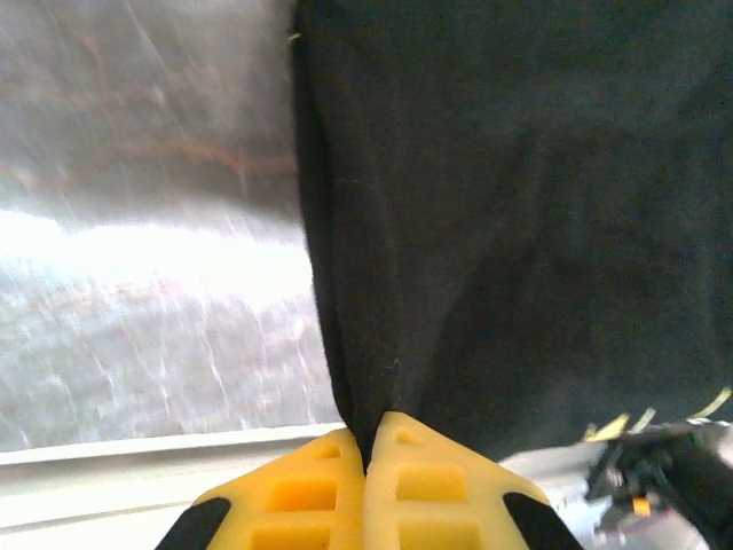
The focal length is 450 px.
* **the surface at 710,108 depth value:** 22 centimeters.
* **the t-shirt at 515,229 vs the surface at 101,219 depth delta:** 7 centimeters.
* **estimated depth of the surface at 600,353:** 22 centimeters.
* **estimated depth of the surface at 307,379:** 19 centimeters.
* **lens-to-surface at 566,463 distance:** 34 centimeters.
* **depth at the surface at 649,303:** 23 centimeters.
